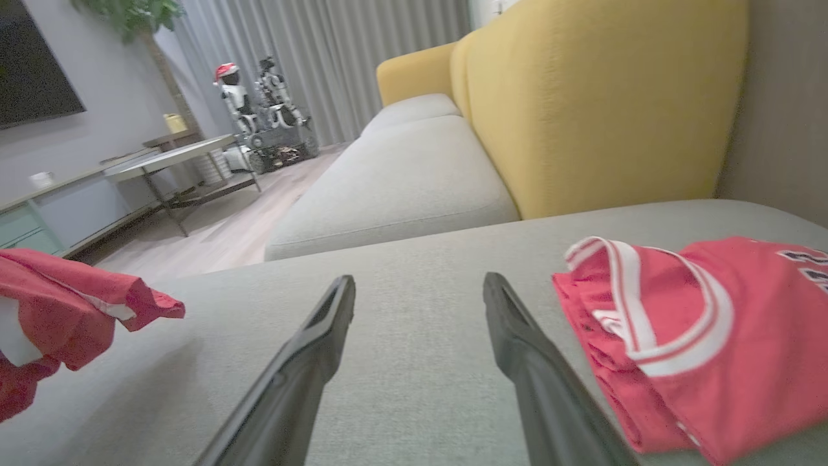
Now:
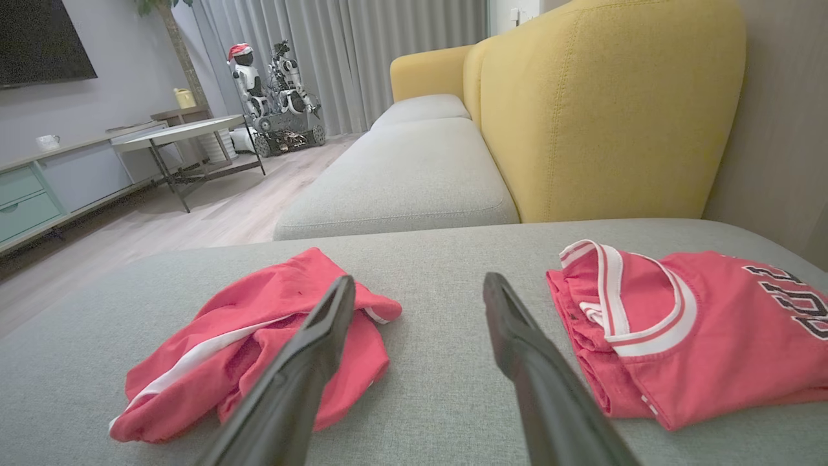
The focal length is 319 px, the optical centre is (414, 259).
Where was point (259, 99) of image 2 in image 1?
[249, 117]
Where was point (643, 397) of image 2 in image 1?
[679, 424]
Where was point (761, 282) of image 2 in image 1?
[802, 269]
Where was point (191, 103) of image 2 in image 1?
[182, 127]
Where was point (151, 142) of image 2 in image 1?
[143, 170]
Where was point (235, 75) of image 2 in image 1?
[223, 95]
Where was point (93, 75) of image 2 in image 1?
[82, 109]
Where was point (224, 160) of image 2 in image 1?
[219, 181]
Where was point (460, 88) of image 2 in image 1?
[448, 86]
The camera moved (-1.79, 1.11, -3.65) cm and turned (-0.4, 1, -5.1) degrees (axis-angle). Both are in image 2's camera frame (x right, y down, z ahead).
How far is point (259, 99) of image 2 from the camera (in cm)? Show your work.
Match in image 1: (249, 117)
Lens distortion: small
With the camera's turn undone = (249, 117) rotated by (0.4, -1, 5.1) degrees = (255, 98)
Parallax in x = 255 - 259 = -4 px, too small to triangulate
Depth: about 333.0 cm
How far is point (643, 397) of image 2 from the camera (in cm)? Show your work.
Match in image 1: (679, 424)
Lens distortion: too large to triangulate
Depth: about 21.8 cm
